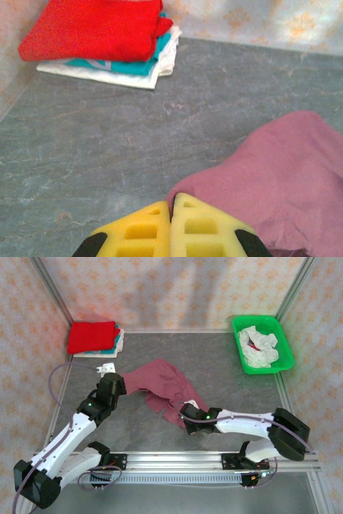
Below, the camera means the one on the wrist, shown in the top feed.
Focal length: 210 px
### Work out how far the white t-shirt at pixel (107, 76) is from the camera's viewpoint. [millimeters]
roughly 406 millimeters

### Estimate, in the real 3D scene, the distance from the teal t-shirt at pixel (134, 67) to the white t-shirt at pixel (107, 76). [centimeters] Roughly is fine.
roughly 6 centimeters

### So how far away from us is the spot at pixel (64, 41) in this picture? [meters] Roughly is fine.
roughly 0.40 meters

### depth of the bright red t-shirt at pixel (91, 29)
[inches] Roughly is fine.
roughly 16 inches

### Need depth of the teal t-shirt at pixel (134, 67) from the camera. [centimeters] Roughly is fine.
roughly 39 centimeters

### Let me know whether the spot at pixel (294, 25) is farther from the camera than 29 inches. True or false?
false

